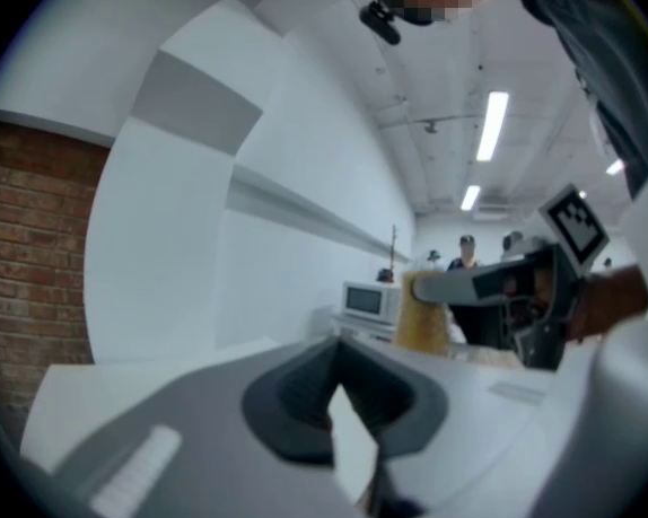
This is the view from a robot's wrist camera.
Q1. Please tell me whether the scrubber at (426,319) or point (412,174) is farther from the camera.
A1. point (412,174)

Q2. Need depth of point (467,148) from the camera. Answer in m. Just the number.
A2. 1.93

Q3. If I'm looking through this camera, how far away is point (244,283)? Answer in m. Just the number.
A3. 0.80

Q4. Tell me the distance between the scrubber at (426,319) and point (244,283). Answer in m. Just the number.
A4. 0.83

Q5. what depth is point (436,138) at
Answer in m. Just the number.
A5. 1.97

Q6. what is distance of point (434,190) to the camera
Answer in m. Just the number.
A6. 3.43

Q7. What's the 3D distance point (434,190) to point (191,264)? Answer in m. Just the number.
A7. 4.57

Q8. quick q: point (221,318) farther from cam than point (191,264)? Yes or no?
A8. yes

